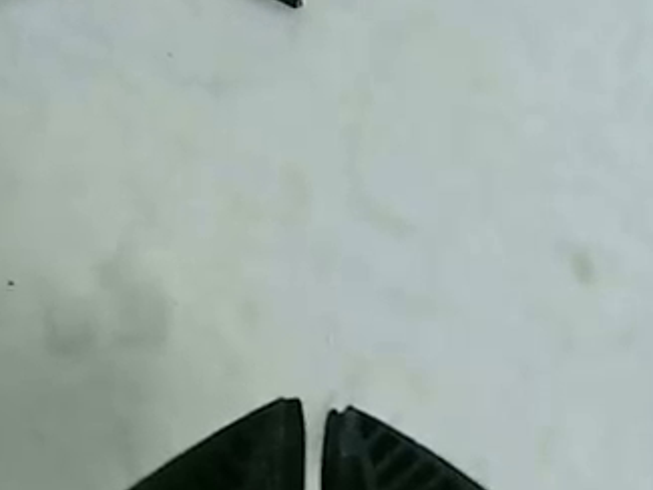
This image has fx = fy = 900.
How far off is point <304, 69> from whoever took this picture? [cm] About 24.0cm.
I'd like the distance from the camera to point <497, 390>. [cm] About 21.2cm.
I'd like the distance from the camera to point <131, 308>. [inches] About 8.9in.
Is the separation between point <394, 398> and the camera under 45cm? Yes.
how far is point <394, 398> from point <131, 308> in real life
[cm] About 6.9cm.
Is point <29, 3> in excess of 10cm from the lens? Yes.
